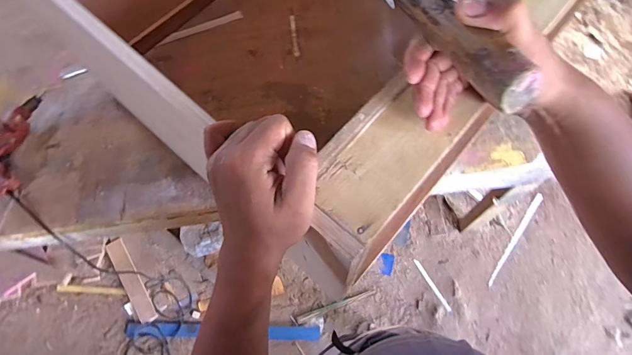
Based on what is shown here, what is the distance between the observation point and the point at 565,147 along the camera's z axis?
31.4 cm

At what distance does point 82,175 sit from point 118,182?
3.34 inches

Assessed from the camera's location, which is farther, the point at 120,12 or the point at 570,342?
the point at 570,342

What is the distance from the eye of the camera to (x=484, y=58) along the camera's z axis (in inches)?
9.62

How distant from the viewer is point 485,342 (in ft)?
4.37

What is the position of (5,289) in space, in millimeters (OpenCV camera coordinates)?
(-1168, 420, 1366)

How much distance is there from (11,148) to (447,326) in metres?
1.45

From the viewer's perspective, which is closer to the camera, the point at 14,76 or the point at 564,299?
the point at 14,76

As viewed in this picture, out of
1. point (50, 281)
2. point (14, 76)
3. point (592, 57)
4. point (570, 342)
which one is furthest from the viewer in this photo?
point (592, 57)

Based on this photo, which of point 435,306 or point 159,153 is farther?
point 435,306

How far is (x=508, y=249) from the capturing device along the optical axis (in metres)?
1.43

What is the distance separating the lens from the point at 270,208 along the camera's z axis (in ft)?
0.91

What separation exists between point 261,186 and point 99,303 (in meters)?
1.52

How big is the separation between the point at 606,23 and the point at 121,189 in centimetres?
229.9

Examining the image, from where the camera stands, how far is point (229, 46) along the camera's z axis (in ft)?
3.36

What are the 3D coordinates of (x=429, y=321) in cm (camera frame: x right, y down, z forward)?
(43.4, 55.2, 138.7)

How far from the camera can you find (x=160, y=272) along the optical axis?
1451 millimetres

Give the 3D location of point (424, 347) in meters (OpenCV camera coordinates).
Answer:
(0.125, 0.196, 0.419)

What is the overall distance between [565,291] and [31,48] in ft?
6.41

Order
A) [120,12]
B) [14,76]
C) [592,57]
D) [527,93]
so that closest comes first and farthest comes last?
[527,93] → [120,12] → [14,76] → [592,57]

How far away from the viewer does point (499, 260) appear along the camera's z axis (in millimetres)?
1421

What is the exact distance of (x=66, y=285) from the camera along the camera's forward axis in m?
1.40

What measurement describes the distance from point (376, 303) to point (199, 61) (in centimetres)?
107.8
